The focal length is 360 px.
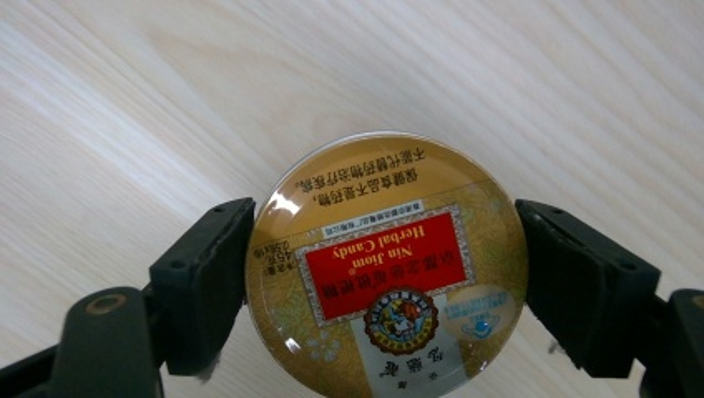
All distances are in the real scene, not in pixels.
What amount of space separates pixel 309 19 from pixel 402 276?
0.390ft

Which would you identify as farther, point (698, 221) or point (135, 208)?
point (698, 221)

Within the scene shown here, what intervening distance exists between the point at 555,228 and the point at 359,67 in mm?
105

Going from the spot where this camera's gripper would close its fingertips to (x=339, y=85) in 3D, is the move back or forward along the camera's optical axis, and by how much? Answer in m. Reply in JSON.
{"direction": "forward", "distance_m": 0.039}

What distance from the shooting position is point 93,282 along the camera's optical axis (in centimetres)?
14.8

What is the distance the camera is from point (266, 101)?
0.149 metres

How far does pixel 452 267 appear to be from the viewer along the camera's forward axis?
77 mm

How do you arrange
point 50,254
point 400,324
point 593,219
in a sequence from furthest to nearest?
point 593,219 → point 50,254 → point 400,324

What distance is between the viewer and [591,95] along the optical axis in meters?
0.162

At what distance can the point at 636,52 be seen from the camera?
16.3 centimetres

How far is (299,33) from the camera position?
149mm

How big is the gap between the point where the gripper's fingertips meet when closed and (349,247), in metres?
0.038

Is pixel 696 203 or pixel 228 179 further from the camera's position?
pixel 696 203

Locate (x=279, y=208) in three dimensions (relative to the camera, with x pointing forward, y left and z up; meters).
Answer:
(0.074, 0.015, -0.002)

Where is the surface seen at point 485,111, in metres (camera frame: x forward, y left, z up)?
(0.158, -0.059, 0.038)

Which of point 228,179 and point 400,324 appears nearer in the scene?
point 400,324

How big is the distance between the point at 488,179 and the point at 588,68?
128 millimetres

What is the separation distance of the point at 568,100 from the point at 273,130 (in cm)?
13.2

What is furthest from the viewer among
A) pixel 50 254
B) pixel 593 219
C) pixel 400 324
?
pixel 593 219

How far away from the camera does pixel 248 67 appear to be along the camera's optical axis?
0.148 metres

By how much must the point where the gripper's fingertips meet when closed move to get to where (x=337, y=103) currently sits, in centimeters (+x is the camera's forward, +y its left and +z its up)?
(4.0, 1.5, 4.7)

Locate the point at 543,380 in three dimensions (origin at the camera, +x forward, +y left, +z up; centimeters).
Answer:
(17.0, -9.1, -8.6)

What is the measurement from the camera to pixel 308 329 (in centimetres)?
7.7

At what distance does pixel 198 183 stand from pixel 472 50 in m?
0.129

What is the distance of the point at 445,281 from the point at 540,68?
12.8 cm

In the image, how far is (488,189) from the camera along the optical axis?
0.076m

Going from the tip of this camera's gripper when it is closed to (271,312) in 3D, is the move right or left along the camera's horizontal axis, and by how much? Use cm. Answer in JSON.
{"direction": "left", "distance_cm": 2.6}
